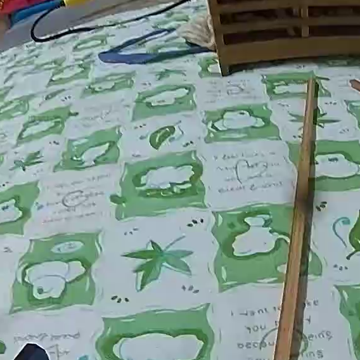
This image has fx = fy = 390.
Q1. camera to the blue strap seen at (120, 57) distance pls
Options: 21.4 centimetres | 34.7 centimetres
A1. 34.7 centimetres

Q2. Please report the distance between the lens and the spot at pixel (120, 98).
Options: 29.3 centimetres | 50.2 centimetres
A2. 29.3 centimetres

Q3. From the camera, how far is the spot at pixel (152, 225)?
Options: 8.4 centimetres | 18.3 centimetres
A3. 18.3 centimetres

